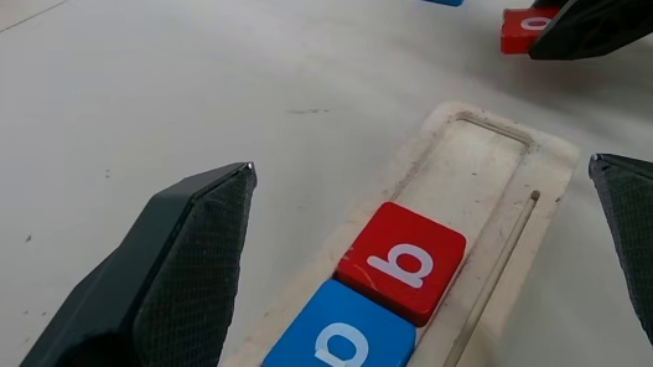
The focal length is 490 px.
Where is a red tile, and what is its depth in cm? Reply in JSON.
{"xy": [402, 260], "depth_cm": 14.7}
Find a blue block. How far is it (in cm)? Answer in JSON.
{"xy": [341, 356], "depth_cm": 12.4}
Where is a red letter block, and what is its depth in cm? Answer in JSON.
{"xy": [523, 25], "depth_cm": 22.4}
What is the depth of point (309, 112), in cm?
21.1
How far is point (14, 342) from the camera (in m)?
0.136
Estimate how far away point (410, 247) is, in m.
0.150
